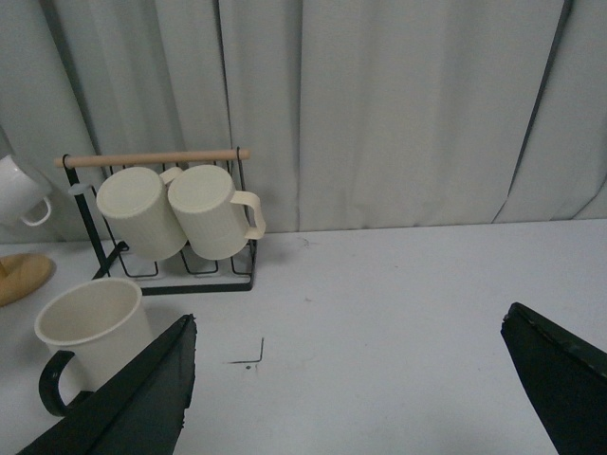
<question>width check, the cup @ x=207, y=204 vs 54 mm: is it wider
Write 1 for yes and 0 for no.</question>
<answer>1</answer>
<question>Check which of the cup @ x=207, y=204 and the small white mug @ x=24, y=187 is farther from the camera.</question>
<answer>The small white mug, by depth.</answer>
